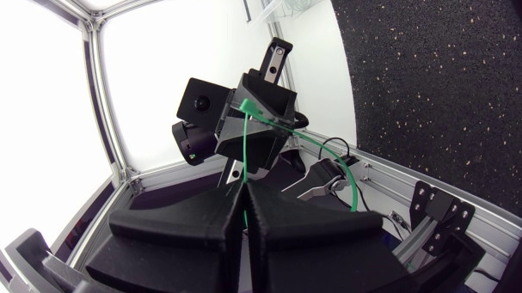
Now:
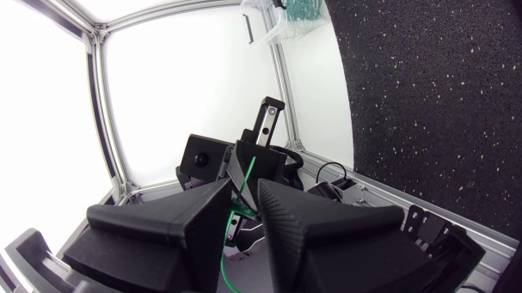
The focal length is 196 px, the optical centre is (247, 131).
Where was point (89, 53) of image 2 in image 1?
[86, 41]
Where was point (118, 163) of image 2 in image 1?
[117, 151]
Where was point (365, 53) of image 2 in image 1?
[364, 26]
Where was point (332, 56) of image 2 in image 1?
[331, 31]
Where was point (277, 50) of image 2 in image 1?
[275, 28]
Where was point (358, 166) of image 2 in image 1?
[361, 142]
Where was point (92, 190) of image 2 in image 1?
[91, 176]
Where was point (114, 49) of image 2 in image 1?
[111, 35]
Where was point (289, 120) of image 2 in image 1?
hidden
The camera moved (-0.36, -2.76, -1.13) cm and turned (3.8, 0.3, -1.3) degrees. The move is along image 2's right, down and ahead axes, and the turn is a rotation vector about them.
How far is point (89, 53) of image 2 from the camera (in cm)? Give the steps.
Same point in image 1: (86, 41)
Lens distortion: too large to triangulate
Depth by eye ≈ 55.7 cm
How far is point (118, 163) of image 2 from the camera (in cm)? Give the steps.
Same point in image 1: (117, 151)
Lens distortion: too large to triangulate
Depth by eye ≈ 65.1 cm
